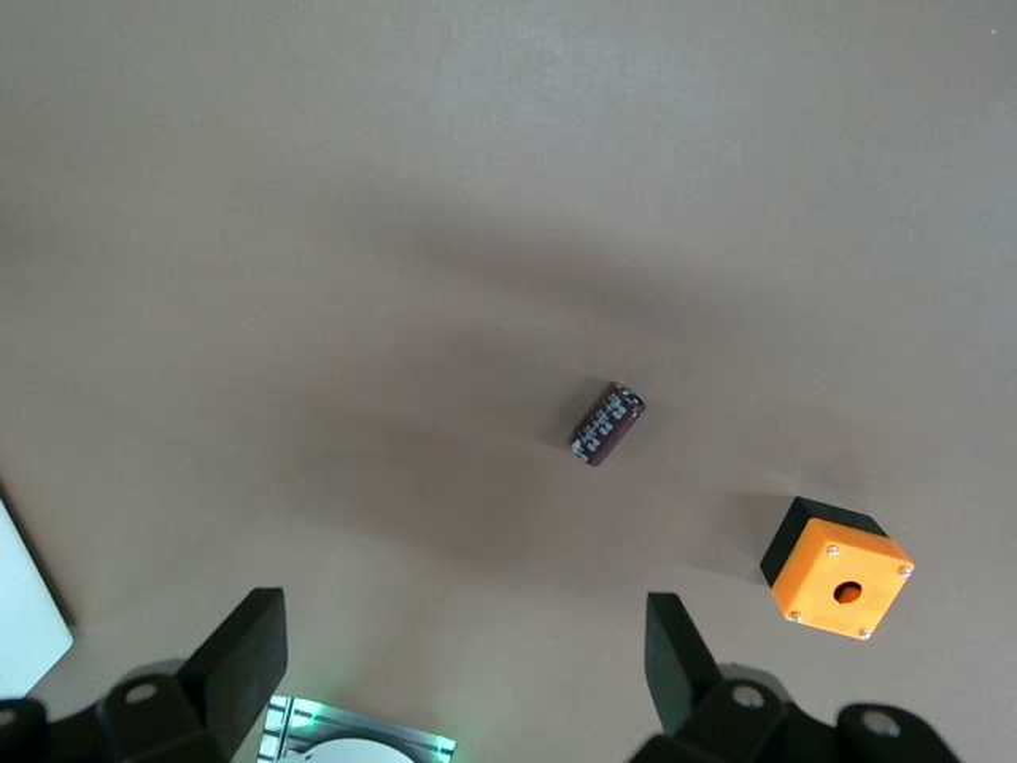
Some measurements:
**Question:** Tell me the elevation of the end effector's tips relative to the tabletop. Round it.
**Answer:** Roughly 32 centimetres

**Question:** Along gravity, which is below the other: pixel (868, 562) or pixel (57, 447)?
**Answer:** Pixel (57, 447)

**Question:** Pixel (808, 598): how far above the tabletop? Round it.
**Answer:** Roughly 6 centimetres

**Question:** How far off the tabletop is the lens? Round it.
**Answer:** Roughly 45 centimetres

